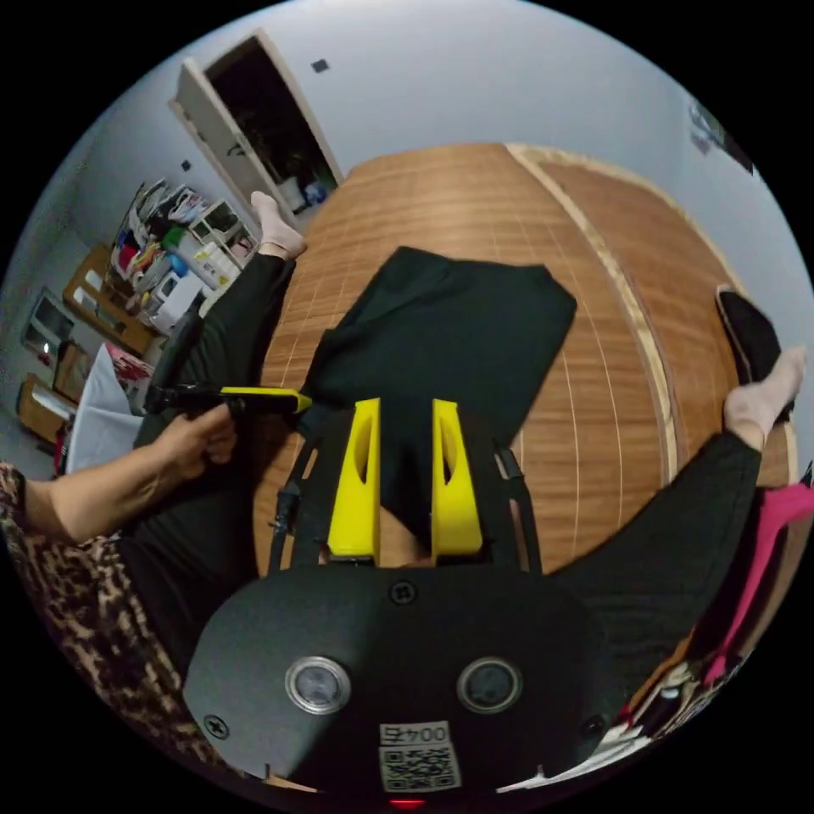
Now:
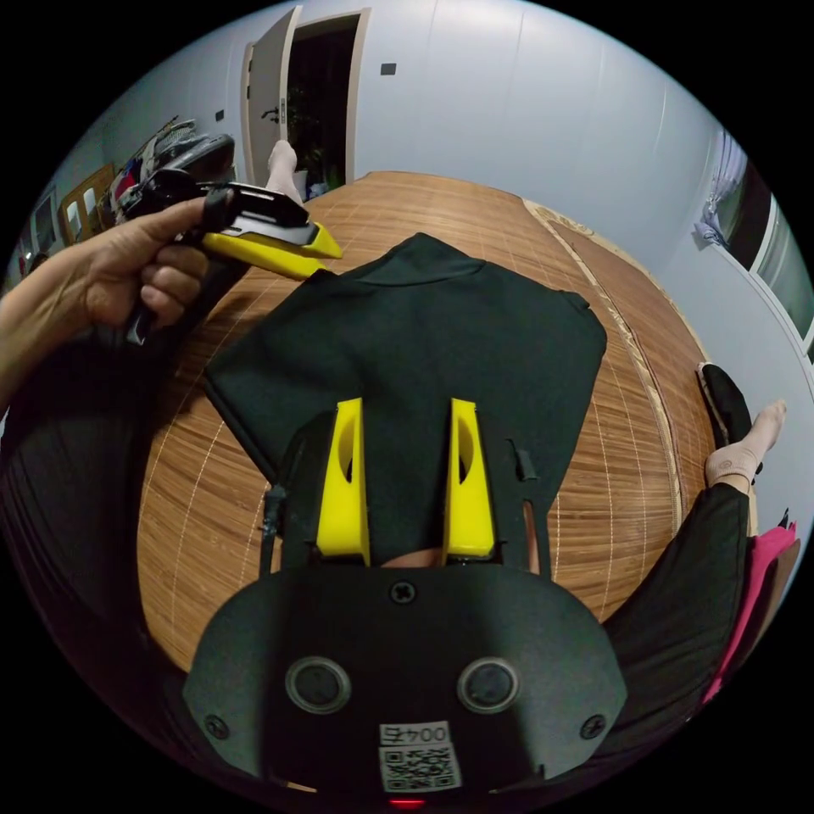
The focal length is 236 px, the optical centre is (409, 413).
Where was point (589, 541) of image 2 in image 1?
[554, 483]
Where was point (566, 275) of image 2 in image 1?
[551, 230]
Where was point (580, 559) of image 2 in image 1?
[544, 497]
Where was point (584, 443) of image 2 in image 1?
[552, 401]
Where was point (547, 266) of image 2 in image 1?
[529, 227]
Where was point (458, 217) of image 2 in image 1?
[439, 200]
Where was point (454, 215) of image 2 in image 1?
[436, 199]
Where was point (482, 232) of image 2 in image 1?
[462, 210]
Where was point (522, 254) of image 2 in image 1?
[503, 222]
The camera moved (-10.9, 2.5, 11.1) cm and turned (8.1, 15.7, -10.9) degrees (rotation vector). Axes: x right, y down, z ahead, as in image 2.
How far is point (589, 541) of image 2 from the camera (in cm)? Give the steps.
Same point in image 1: (554, 483)
Lens distortion: too large to triangulate
Estimated depth ≈ 19.6 cm
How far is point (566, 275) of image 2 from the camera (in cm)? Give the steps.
Same point in image 1: (551, 230)
Lens distortion: too large to triangulate
Estimated depth ≈ 48.0 cm
